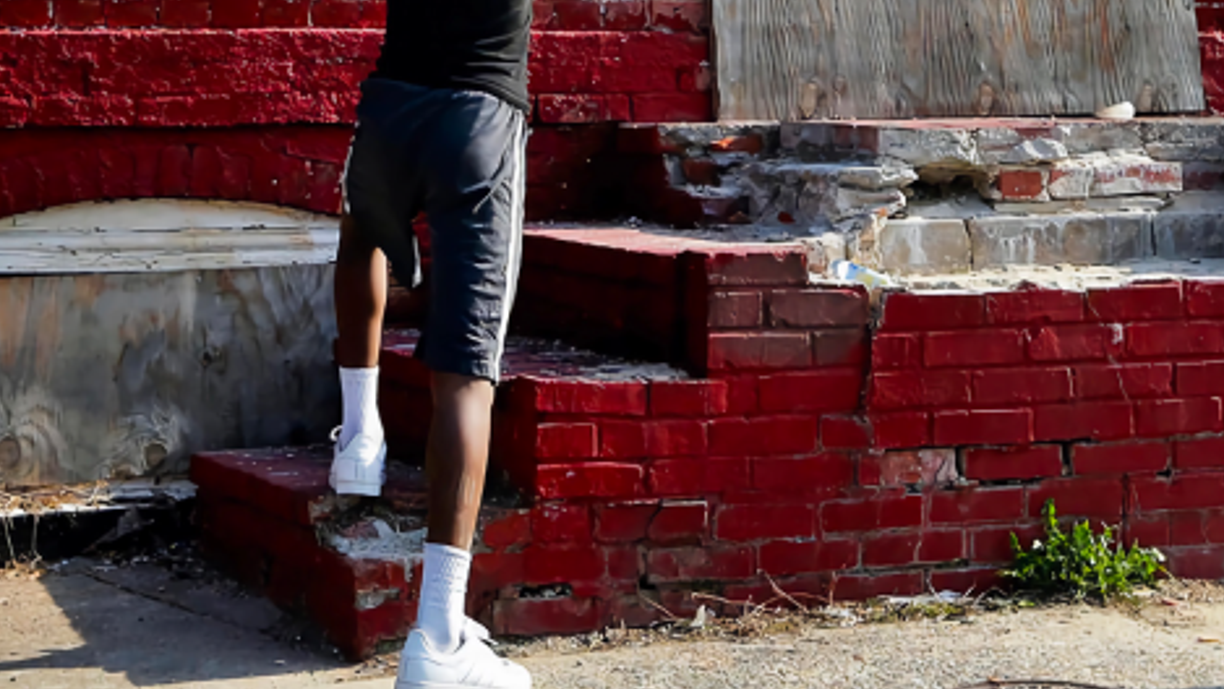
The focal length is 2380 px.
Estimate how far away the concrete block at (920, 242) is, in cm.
662.1
